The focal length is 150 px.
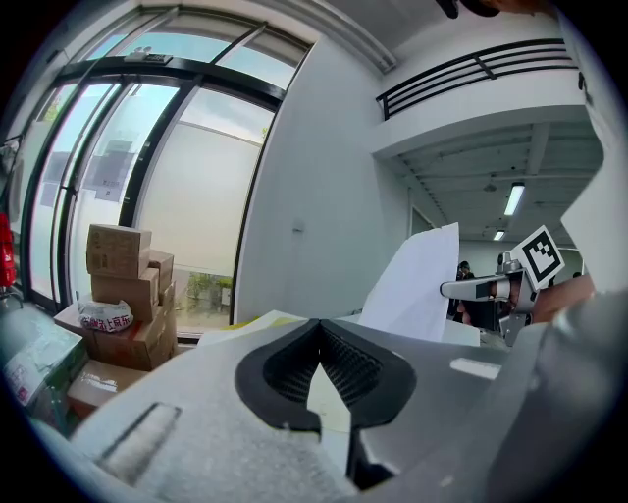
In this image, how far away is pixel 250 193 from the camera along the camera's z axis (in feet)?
3.597

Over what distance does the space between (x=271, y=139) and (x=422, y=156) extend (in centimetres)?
208.0

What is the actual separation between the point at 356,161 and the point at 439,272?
5.277 feet

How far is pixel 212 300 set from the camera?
1076 millimetres

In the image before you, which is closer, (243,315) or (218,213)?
(243,315)

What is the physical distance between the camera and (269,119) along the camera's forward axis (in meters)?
1.226

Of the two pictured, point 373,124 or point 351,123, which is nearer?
point 351,123

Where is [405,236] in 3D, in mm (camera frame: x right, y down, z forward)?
(1443, -199, 2172)

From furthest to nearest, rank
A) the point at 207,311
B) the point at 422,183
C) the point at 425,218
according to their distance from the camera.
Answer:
the point at 425,218
the point at 422,183
the point at 207,311

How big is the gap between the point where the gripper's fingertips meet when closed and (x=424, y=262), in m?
0.224

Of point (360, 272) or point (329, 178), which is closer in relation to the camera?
point (329, 178)

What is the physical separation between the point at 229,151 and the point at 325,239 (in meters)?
1.165

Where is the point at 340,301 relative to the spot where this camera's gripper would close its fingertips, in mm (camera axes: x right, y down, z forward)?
(230, 468, 1305)

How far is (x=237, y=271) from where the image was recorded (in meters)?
1.032

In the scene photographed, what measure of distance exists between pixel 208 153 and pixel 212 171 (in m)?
0.174

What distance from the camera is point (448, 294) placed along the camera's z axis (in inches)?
7.27

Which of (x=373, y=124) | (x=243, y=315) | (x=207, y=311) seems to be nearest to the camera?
(x=243, y=315)

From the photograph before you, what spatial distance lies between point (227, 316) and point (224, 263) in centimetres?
48.4

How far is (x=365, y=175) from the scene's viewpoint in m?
1.539

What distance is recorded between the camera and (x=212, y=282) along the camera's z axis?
1.073 metres

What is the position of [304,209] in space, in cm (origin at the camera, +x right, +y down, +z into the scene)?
(-8.9, -30.8, 114.9)

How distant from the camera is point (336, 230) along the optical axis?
4.391ft

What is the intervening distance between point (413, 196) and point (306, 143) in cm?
217.8

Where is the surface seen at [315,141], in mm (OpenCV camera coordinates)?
(-5, -957, 1164)

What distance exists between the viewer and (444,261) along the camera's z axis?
21.1 cm

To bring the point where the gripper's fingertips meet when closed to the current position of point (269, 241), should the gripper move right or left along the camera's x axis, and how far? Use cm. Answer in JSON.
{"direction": "left", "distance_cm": 33.4}

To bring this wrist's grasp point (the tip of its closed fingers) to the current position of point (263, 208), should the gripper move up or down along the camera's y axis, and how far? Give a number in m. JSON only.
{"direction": "up", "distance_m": 0.326}
